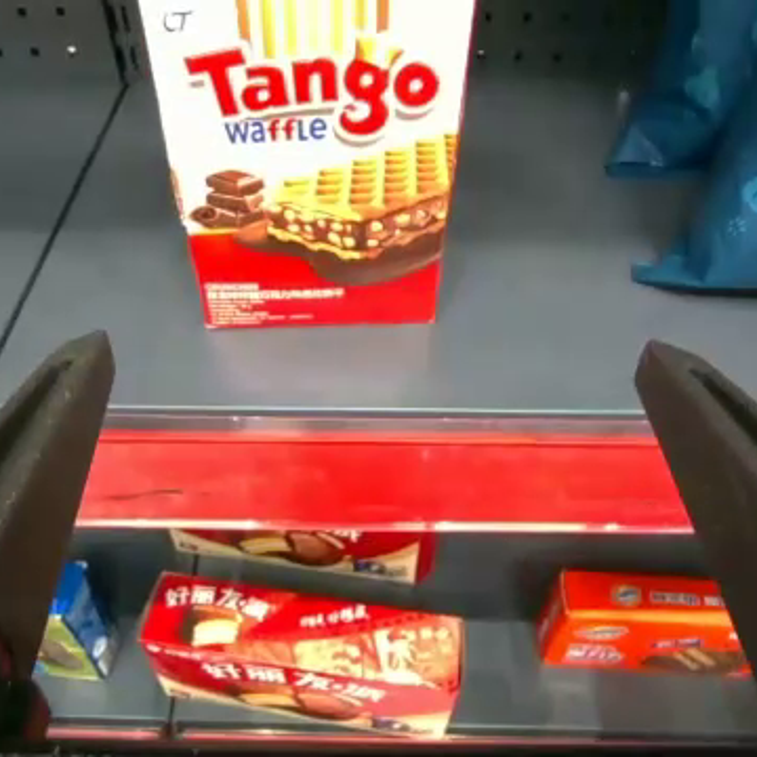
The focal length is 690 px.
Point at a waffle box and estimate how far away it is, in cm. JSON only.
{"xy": [308, 85], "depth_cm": 20.6}
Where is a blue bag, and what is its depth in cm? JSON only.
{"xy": [678, 139], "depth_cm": 33.6}
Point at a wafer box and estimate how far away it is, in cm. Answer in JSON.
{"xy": [621, 621], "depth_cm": 51.0}
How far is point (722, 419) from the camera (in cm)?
9.7
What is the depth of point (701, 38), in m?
0.316
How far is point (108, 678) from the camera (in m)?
0.579
